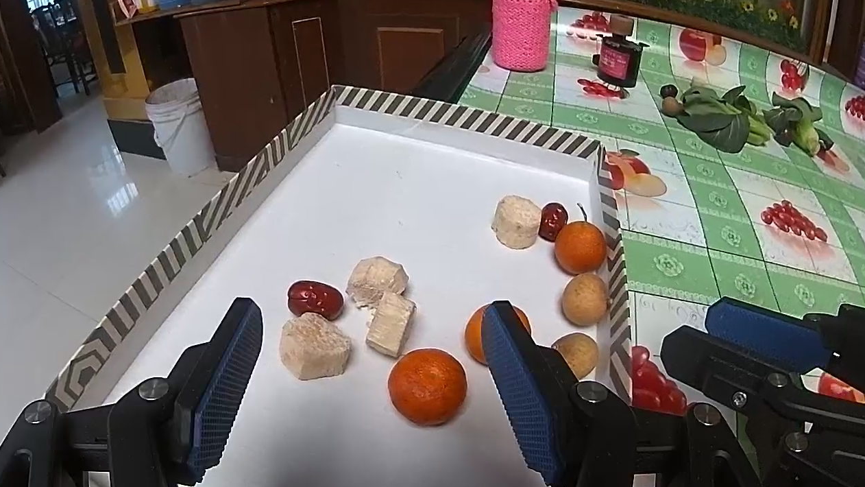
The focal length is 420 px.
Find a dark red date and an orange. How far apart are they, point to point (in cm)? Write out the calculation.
Dark red date: pixel (308, 295), depth ≈ 19.9 cm
Orange: pixel (427, 382), depth ≈ 15.7 cm
Difference across the image ≈ 5.9 cm
Depth difference = 19.9 - 15.7 = 4.2 cm
Distance = √(difference across the image² + depth difference²) = √(5.9² + 4.2²) = 7.2 cm
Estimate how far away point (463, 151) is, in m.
0.328
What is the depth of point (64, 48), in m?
3.006
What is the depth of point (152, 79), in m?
1.773
